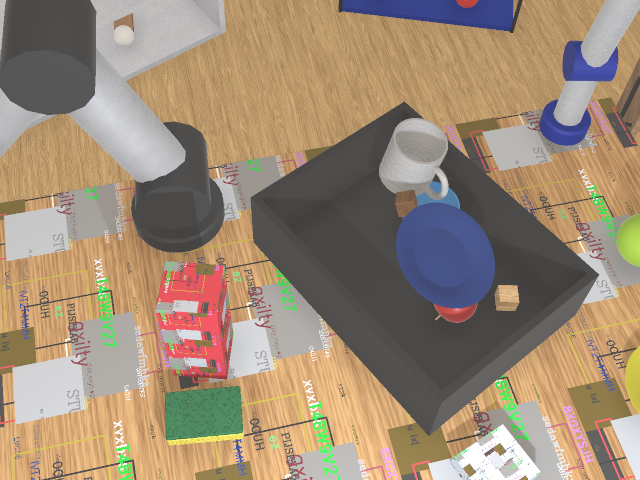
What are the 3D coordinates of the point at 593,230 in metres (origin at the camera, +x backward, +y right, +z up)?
(-1.365, 0.435, 0.015)

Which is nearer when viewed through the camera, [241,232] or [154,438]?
[154,438]

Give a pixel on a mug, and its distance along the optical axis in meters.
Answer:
(420, 148), 1.301 meters

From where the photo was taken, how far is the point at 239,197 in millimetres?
1380

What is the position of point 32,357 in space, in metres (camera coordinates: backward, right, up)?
(-1.219, -0.409, -0.167)

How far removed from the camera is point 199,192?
1.215 meters

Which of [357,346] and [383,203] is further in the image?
[383,203]

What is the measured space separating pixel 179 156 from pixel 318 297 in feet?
0.924

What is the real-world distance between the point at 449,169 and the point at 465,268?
0.184 metres

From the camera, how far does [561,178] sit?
4.656 feet

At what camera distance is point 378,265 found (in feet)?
4.313

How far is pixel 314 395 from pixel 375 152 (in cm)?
40.8

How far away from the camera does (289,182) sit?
49.40 inches

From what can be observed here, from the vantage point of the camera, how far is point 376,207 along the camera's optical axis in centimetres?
137.3

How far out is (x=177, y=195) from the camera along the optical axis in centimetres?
121.4

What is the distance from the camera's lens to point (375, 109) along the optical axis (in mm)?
2356

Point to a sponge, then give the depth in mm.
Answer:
[203,415], 1151 mm

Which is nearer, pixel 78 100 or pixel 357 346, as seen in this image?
pixel 78 100

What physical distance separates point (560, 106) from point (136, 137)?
2.313ft
